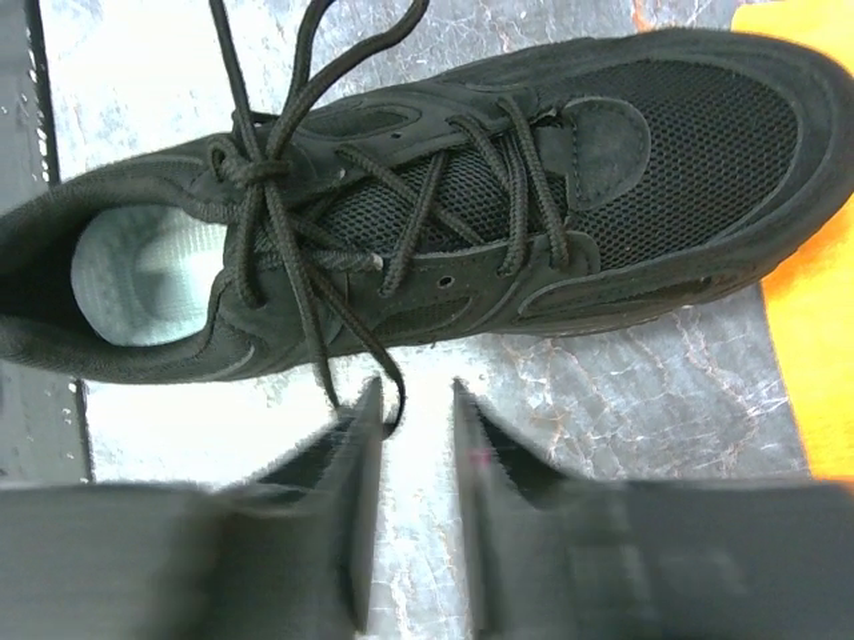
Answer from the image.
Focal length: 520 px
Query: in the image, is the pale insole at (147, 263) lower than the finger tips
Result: no
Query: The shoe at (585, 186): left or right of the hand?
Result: right
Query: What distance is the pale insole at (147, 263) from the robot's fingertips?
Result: 12.6 cm
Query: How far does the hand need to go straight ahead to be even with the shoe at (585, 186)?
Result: 3.5 cm
